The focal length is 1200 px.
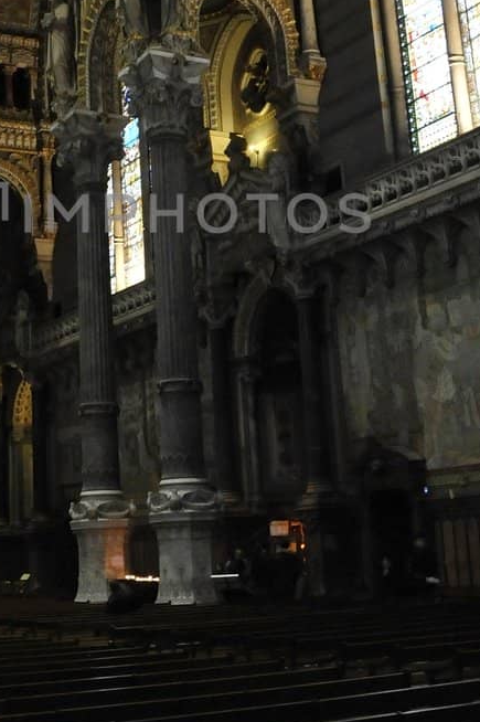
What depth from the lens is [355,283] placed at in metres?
17.5

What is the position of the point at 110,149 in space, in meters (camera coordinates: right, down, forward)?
(-1.98, -3.25, 18.24)

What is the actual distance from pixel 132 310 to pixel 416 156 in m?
7.71

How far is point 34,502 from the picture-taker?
990 inches

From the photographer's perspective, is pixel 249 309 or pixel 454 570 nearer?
pixel 454 570

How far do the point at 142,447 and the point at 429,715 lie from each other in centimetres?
1759

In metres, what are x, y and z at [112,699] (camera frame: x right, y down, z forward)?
(-0.60, 1.53, 5.70)

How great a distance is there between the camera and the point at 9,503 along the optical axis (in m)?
26.3

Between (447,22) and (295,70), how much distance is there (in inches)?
105

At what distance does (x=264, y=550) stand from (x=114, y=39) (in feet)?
26.1

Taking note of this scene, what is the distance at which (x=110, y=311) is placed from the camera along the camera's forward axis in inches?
684

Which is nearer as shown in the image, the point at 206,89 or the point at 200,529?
the point at 200,529

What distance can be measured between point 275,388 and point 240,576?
341 cm

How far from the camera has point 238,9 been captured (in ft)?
68.9

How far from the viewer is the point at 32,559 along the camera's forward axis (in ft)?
82.2

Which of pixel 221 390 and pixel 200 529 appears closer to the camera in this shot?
pixel 200 529

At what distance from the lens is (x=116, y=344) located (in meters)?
23.0

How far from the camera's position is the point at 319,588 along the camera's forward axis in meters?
17.2

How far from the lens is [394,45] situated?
17.2 metres

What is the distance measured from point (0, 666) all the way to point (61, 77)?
12.7 metres

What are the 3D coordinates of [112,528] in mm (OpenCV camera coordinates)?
(-1744, 2230, 16560)
